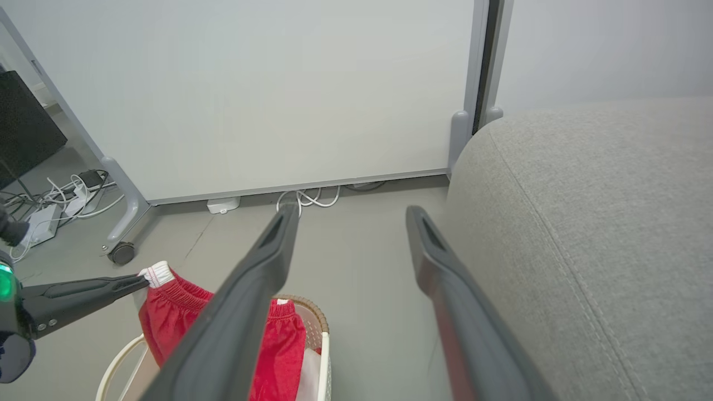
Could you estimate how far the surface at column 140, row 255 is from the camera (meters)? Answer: 0.75
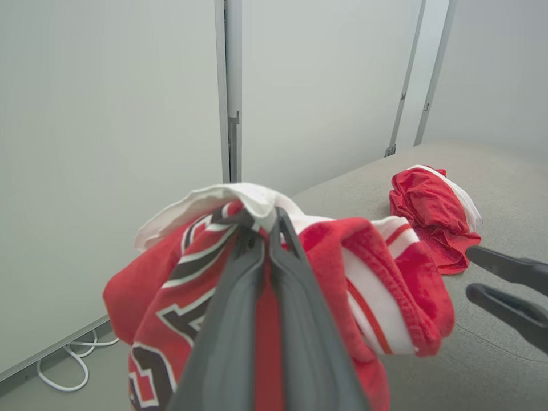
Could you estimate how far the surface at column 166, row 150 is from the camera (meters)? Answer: 0.63
